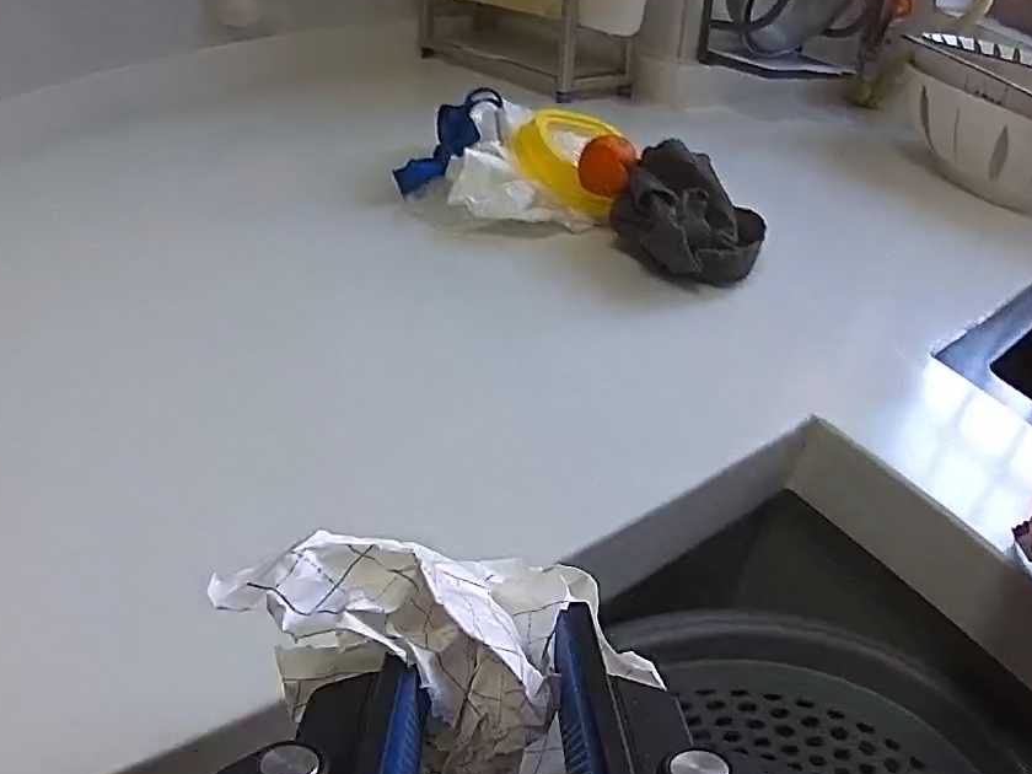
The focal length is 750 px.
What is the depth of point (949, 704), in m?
0.235
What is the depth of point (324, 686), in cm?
9.9
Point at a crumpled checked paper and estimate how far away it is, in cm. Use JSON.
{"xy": [441, 634], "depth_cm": 10.2}
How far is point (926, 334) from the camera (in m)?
0.316
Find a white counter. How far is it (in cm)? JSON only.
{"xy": [62, 376], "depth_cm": 25.7}
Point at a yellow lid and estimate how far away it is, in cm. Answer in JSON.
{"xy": [548, 151], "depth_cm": 36.3}
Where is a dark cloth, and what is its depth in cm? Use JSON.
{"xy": [682, 214], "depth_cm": 31.1}
